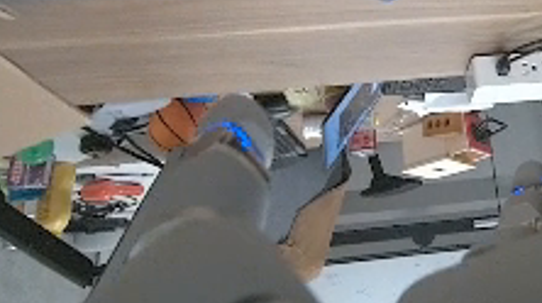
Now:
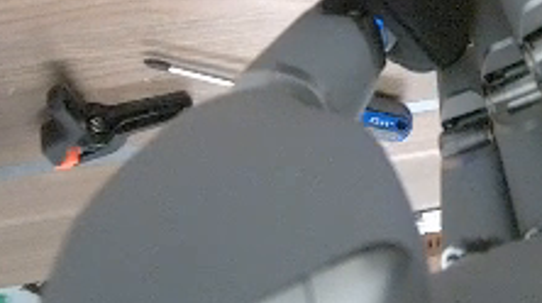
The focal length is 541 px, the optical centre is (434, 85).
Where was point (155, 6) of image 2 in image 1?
out of view
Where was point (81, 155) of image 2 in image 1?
out of view
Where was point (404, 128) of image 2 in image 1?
out of view
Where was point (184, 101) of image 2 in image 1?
out of view
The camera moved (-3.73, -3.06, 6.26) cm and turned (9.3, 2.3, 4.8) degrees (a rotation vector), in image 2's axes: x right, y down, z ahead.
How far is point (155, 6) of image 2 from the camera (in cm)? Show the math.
Same point in image 1: out of view, so can't triangulate
Estimated depth ≈ 32.8 cm
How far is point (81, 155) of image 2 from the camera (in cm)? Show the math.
Same point in image 1: out of view, so can't triangulate
Estimated depth ≈ 40.5 cm
